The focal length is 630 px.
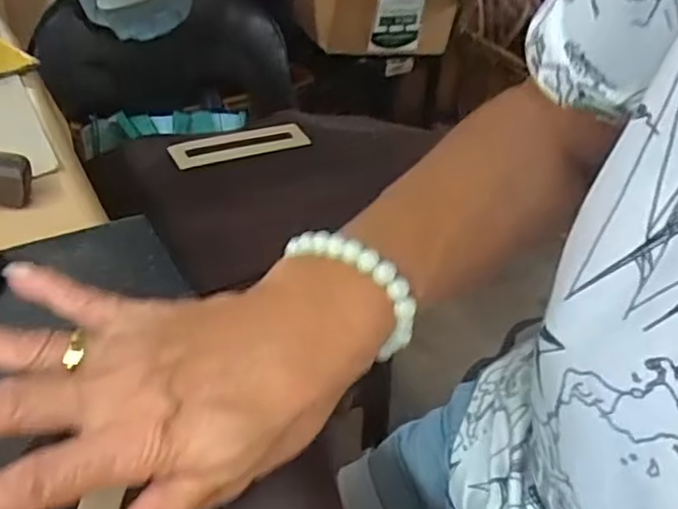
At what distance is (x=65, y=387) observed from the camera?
20.0 cm

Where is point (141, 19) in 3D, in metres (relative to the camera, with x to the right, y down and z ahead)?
(-0.253, -0.294, 0.803)

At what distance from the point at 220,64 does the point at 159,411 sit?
0.86m

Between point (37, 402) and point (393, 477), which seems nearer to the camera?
point (37, 402)

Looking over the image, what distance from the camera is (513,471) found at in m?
0.34

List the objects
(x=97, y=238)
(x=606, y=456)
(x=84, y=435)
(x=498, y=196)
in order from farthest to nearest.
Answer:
(x=97, y=238) > (x=498, y=196) > (x=606, y=456) > (x=84, y=435)

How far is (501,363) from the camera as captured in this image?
16.32 inches

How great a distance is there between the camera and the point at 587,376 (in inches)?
8.63

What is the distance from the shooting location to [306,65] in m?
1.70

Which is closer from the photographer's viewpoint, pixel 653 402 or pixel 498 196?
pixel 653 402

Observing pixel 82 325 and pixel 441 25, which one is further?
pixel 441 25

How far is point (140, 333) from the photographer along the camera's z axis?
0.22 metres

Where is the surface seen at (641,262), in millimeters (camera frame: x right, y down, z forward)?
(86, 4, 207)

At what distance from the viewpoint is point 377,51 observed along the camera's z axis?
70.28 inches

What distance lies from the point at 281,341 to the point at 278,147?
53.2cm

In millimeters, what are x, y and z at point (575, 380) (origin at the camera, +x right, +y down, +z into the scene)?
(76, 43, 224)

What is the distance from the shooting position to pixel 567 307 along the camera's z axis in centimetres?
23.0

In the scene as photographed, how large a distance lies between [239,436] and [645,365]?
0.12m

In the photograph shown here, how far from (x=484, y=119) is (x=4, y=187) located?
10.70 inches

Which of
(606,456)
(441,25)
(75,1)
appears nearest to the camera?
(606,456)

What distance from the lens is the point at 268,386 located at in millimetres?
204

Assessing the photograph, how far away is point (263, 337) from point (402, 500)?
0.22m
